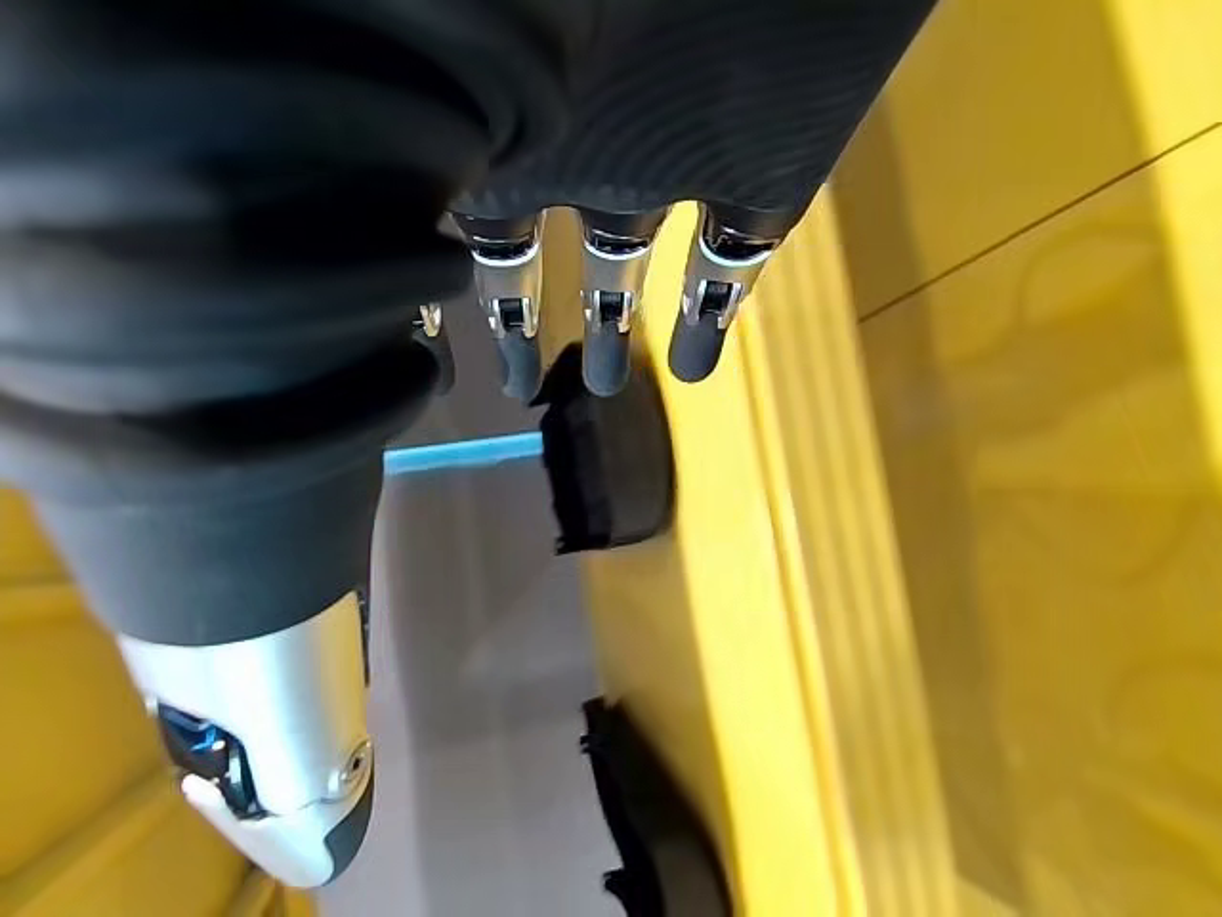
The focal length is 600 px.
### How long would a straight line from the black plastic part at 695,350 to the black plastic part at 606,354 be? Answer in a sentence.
In the real scene, the black plastic part at 695,350 and the black plastic part at 606,354 are separated by 2.7 cm, point to point.

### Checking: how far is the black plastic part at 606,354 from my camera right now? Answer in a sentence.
The range from the camera to the black plastic part at 606,354 is 16.9 cm.

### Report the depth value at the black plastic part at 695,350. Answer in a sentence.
In this image, the depth of the black plastic part at 695,350 is roughly 15.6 cm.

